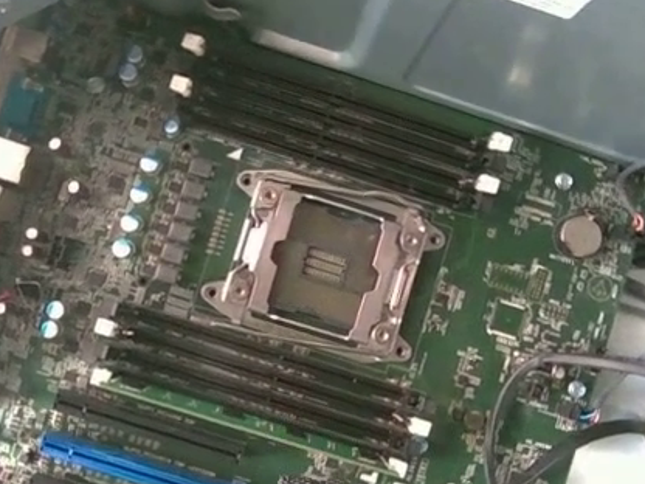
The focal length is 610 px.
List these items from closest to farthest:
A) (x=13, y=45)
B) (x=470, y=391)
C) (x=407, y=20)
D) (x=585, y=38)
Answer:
(x=585, y=38) < (x=407, y=20) < (x=13, y=45) < (x=470, y=391)

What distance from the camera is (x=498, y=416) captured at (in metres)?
0.290

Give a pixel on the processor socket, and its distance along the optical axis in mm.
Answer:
(323,267), 290 mm

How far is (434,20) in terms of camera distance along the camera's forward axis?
230 mm

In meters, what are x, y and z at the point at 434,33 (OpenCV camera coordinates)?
(0.043, -0.080, 0.240)

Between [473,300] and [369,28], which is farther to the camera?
[473,300]

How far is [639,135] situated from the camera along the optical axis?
27.6 cm

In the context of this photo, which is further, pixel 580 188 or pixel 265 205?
pixel 580 188

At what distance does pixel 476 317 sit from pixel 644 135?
10.8 cm

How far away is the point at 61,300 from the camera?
28.0 centimetres

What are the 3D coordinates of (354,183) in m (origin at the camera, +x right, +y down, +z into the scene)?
(0.015, -0.028, 0.295)

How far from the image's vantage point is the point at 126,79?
0.933 ft

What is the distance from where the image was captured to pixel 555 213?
30.5 centimetres

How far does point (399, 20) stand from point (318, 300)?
126mm

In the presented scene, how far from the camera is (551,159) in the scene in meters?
0.307

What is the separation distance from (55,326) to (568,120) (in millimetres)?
250

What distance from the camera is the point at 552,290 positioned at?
0.991 ft

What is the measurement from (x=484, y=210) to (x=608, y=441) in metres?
0.136
